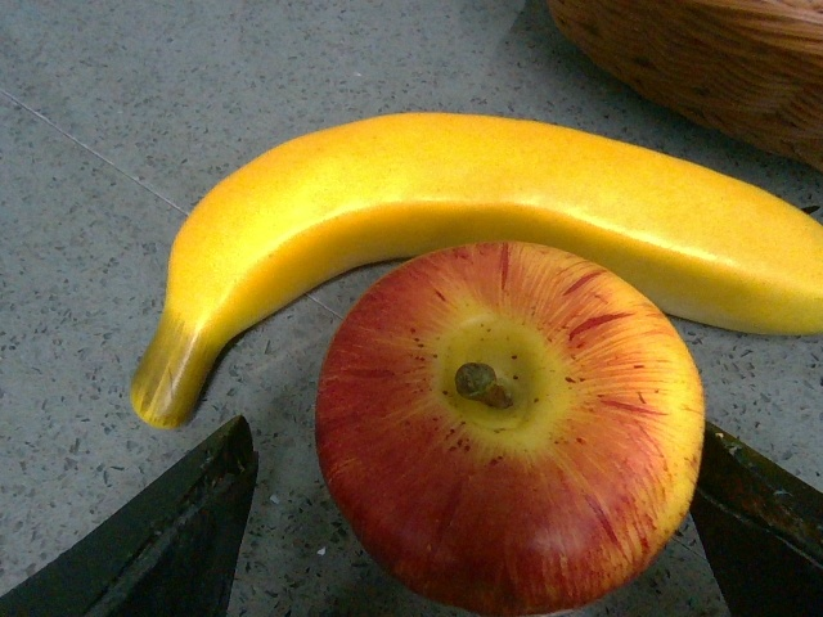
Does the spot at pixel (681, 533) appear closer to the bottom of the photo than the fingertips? Yes.
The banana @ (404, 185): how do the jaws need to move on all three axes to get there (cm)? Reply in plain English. Estimate: 1.1 cm left, 3.2 cm up and 5.4 cm forward.
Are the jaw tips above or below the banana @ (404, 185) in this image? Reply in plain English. In the image, the jaw tips are below the banana @ (404, 185).
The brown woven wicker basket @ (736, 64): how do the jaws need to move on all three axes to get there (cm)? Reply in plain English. Estimate: 8.3 cm right, 5.9 cm up and 8.3 cm forward.
